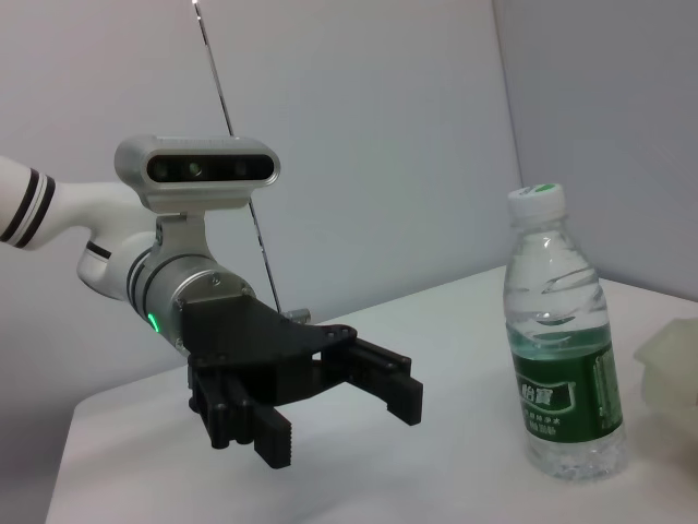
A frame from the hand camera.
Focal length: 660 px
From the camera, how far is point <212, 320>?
328 millimetres.

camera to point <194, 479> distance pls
507 millimetres.

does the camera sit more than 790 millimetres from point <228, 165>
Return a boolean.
False

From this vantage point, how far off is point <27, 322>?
738 millimetres.

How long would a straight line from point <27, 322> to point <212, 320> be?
505 millimetres.

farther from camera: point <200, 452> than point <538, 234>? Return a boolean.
True

